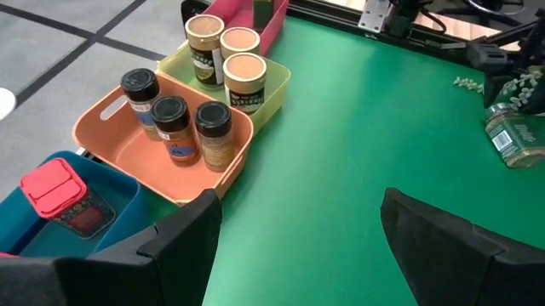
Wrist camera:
Question: Relative to the gripper's current aim, how far over and up or down is the blue tray at [35, 237]?
Answer: Left 310 millimetres and down 157 millimetres.

Question: Are the gripper fingertips closer than 500 millimetres to the orange tray at [112, 137]? True or false?
Answer: True.

Question: Looking at the image, does the pink-lidded box at [65, 202] sit to the right of the end effector? True or false?
Answer: False.

